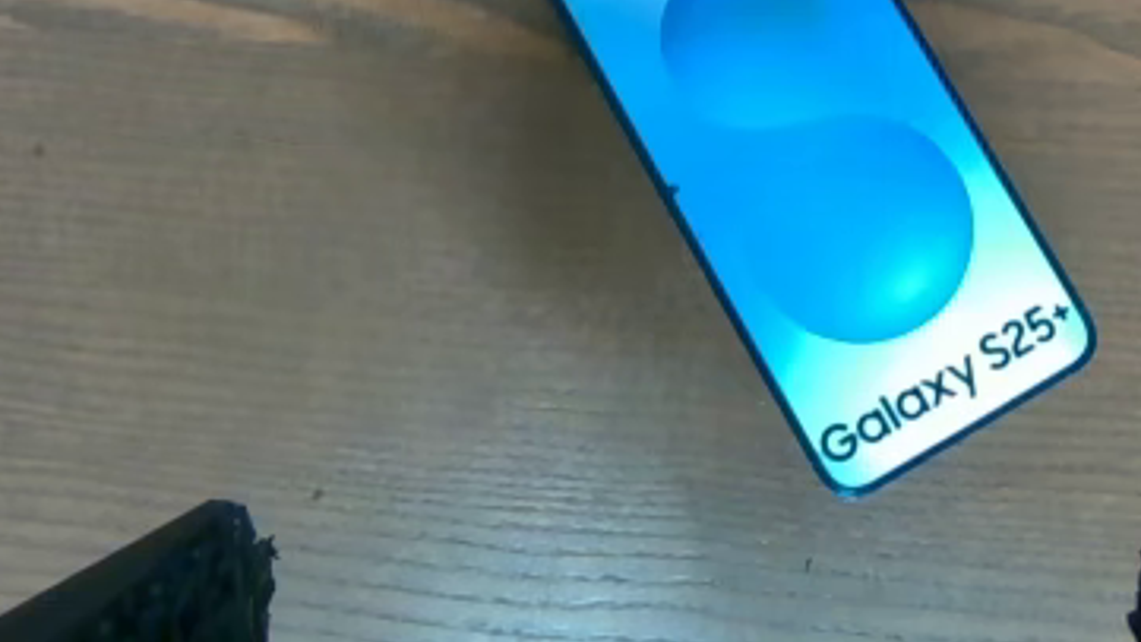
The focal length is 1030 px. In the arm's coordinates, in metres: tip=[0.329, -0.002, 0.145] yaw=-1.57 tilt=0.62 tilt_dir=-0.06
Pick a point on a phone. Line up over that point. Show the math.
Phone: at (905, 308)
Where the gripper would land: (676, 445)
Offset right in the image ≈ 0.054 m
Offset up in the image ≈ 0.034 m
Image right, in the arm's axes = (cos(yaw), sin(yaw)) = (cos(-1.57), sin(-1.57)) = (0.001, -1.000)
Image up, in the arm's axes = (-sin(yaw), cos(yaw)) = (1.000, 0.001)
Move = offset right · image right + offset up · image up = 0.054 · (0.001, -1.000) + 0.034 · (1.000, 0.001) = (0.034, -0.054) m
Goal = tip + move = (0.329, -0.002) + (0.034, -0.054) = (0.363, -0.056) m
Distance to move = √(0.034² + (-0.054)²) = 0.064 m
Already lined up (within 0.02 m)? 0.064 ≥ 0.02, so no
